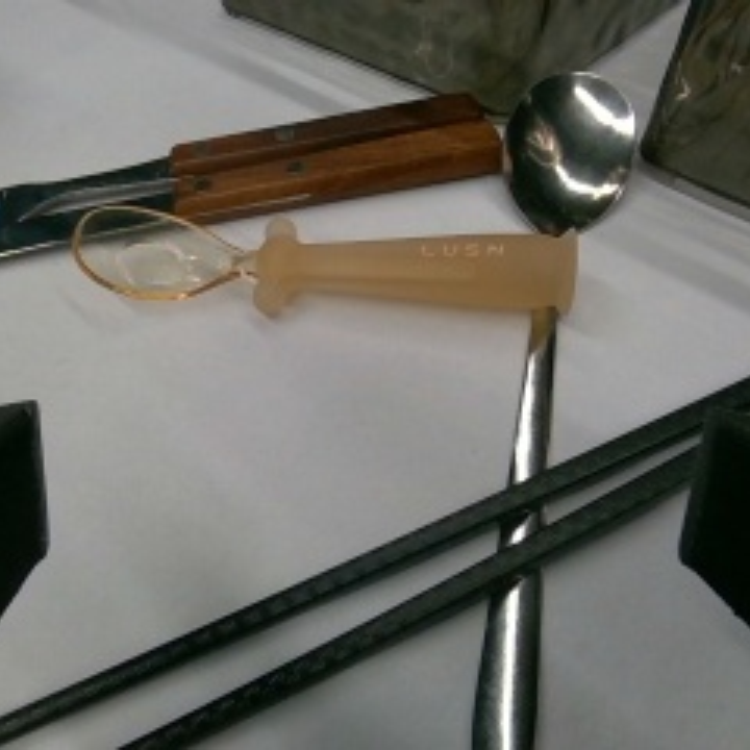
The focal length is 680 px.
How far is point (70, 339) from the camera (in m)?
0.182
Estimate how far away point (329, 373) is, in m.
0.164
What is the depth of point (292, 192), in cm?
19.8
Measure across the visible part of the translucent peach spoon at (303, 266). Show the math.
Physical size ≈ 13.8 cm
Endpoints: (72, 253), (574, 282)
Size in pixels = √((574 − 72)² + (282 − 253)²) = 503 px
